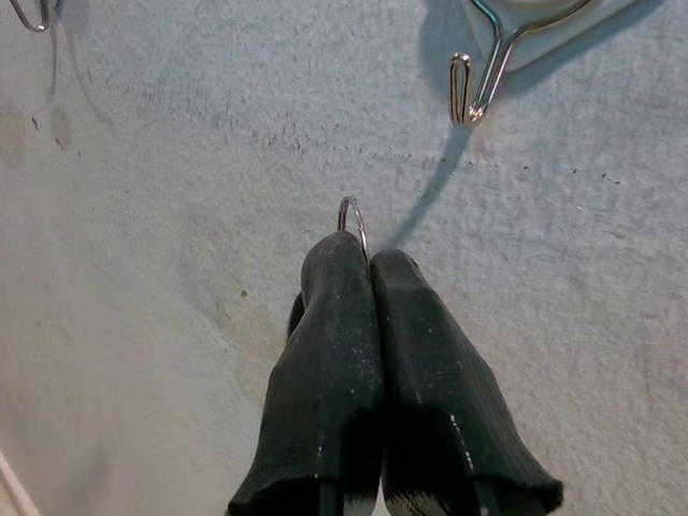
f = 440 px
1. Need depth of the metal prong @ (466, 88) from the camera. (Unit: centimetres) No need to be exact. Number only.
11
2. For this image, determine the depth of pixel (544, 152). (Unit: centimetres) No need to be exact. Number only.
10
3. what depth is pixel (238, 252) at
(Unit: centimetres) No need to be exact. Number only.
19
